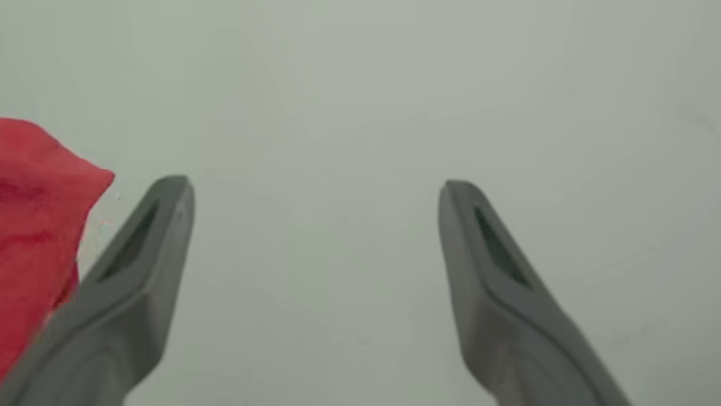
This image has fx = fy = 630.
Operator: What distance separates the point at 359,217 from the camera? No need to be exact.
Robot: 69 cm
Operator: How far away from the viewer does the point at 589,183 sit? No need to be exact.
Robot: 62 cm
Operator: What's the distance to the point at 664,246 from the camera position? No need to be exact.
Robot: 63 cm
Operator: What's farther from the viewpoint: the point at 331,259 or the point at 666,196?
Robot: The point at 331,259
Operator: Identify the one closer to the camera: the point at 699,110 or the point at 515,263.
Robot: The point at 515,263
